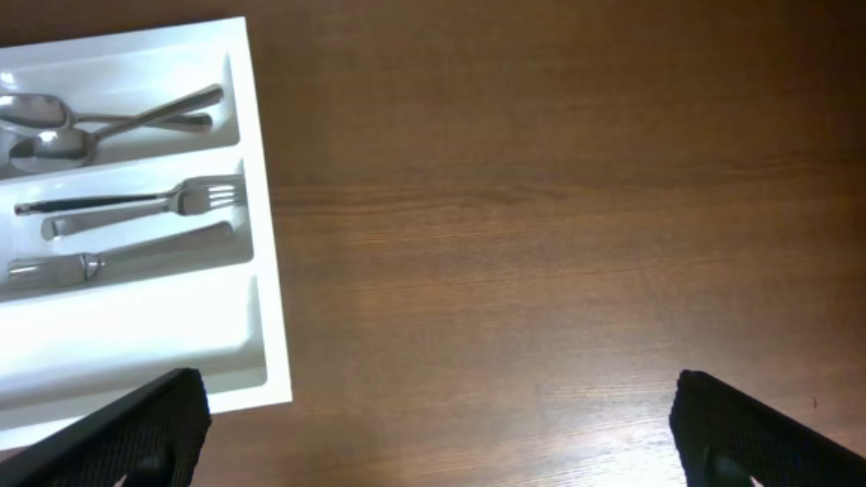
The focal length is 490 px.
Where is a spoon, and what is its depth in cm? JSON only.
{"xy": [59, 149], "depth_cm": 44.3}
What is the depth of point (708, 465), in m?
0.083
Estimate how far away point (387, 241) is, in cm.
46.4
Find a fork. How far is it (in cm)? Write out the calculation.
Position in the image: (56, 271)
Edges: (7, 279), (232, 238)
Span in the image = √((232 - 7)² + (279 - 238)²) = 229 px
Real span ≈ 20.4 cm
Depth = focal length × real span / span in the image = 490 × 20.4 / 229 = 43.7 cm
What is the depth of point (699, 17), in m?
0.512
